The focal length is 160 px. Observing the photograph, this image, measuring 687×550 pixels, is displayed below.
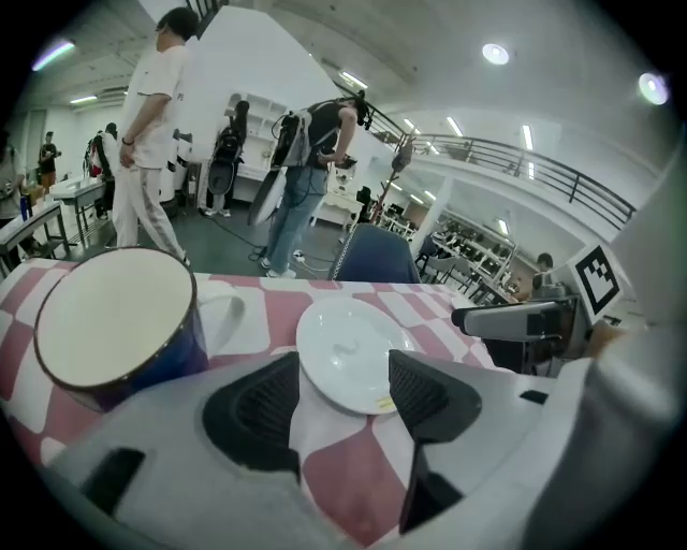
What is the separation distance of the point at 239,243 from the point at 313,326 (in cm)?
184.5

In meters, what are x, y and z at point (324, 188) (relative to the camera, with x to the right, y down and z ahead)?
(-0.139, -0.619, 1.091)

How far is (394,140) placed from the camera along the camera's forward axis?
4.45 m

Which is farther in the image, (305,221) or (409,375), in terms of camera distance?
(305,221)

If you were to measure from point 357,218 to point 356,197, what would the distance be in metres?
0.55

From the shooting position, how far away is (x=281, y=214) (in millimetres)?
1173

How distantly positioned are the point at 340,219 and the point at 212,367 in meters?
3.76

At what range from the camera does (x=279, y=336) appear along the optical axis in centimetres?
15.2

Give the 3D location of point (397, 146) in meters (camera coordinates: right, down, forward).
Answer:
(1.795, -4.258, 4.451)

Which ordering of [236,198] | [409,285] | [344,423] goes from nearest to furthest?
[344,423] < [409,285] < [236,198]

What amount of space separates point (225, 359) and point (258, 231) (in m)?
2.25

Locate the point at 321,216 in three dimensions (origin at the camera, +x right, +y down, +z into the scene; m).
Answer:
(-0.477, -1.223, 3.319)

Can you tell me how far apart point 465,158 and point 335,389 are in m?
5.41

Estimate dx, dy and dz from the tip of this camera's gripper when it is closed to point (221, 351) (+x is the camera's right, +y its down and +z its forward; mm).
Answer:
(-113, 14, 2)

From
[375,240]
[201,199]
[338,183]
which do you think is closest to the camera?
[375,240]

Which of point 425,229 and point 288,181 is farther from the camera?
point 425,229

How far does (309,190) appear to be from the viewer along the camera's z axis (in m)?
1.02

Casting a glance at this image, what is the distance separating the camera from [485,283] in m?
1.66

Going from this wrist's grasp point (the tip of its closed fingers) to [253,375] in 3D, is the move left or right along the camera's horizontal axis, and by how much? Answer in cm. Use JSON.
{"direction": "left", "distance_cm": 4.5}

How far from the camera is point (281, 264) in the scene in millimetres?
1322

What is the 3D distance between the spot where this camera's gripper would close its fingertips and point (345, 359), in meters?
0.06

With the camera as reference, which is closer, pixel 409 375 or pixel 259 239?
pixel 409 375

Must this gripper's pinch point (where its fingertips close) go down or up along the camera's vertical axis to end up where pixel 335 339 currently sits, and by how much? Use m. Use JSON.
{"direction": "down", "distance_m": 0.023}

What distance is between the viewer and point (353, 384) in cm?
13.9

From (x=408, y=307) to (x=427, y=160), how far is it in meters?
5.08

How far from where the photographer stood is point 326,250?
92.18 inches

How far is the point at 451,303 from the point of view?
43.2 cm
